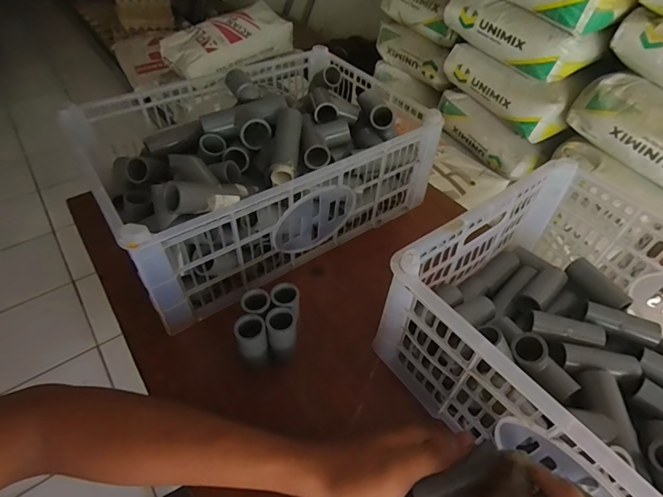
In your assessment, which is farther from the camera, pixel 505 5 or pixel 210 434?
pixel 505 5

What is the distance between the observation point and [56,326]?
4.028ft

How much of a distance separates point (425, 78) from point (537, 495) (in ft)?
4.207

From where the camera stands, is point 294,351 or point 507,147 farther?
point 507,147

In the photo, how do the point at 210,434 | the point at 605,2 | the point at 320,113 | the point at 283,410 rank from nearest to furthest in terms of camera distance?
the point at 210,434 < the point at 283,410 < the point at 320,113 < the point at 605,2

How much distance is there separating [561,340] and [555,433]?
137mm

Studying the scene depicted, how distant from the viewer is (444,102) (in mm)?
1157

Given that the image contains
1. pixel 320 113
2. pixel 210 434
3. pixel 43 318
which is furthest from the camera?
pixel 43 318

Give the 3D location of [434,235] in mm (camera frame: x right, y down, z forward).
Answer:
(93, -12, 351)

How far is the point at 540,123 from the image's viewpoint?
965mm

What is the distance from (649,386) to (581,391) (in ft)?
0.195

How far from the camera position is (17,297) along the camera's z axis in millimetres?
1213

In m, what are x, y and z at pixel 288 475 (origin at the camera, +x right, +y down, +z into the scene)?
(-0.032, 0.171, 0.295)

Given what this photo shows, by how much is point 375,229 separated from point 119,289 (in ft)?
1.117

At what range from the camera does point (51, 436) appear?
0.976 ft

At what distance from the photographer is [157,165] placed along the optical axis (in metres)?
0.484

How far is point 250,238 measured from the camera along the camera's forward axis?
414 mm

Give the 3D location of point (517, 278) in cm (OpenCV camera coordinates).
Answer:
(22.8, 3.6, 47.2)

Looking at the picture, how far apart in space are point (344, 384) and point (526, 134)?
88.9cm

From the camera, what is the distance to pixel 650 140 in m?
0.798

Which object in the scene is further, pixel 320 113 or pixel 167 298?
pixel 320 113

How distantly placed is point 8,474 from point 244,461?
0.169 m

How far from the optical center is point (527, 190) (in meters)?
0.420
